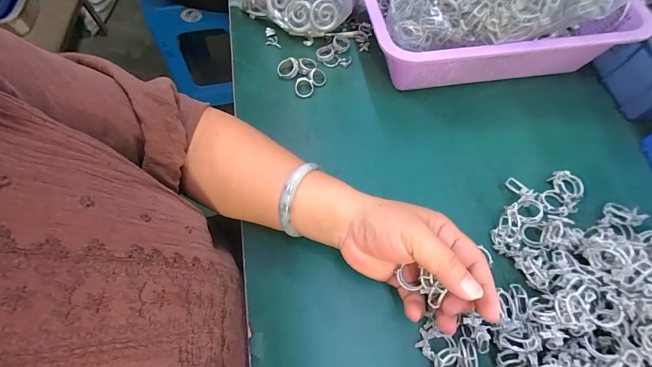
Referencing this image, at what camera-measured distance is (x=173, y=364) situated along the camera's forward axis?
0.565ft

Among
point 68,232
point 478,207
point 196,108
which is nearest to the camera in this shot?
point 68,232

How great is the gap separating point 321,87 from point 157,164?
0.23m

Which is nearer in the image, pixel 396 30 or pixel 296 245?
pixel 296 245

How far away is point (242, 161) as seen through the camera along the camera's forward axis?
0.877 ft

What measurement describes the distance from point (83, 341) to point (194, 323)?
5.8 centimetres

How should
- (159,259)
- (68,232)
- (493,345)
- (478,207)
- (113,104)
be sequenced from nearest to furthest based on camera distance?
(68,232)
(159,259)
(113,104)
(493,345)
(478,207)

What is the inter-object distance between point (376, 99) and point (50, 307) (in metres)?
0.35

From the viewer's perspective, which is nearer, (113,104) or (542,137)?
(113,104)

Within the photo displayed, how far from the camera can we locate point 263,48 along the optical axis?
43.1cm

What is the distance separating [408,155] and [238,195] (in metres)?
0.19

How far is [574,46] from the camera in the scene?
31.9 centimetres

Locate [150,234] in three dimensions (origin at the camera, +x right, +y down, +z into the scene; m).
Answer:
(-0.108, 0.031, 0.189)

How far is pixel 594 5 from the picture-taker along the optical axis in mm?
295

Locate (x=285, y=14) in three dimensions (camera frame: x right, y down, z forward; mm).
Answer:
(-54, -226, 411)

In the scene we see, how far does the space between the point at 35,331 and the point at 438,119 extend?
37.9cm

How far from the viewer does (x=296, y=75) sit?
0.40 m

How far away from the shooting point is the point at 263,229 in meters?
0.31

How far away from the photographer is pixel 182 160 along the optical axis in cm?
26.1

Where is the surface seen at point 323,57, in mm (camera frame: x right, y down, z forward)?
(-3, -170, 413)

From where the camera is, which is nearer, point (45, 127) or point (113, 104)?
point (45, 127)

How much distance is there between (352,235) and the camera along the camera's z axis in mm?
237

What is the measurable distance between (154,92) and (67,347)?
18.4 centimetres
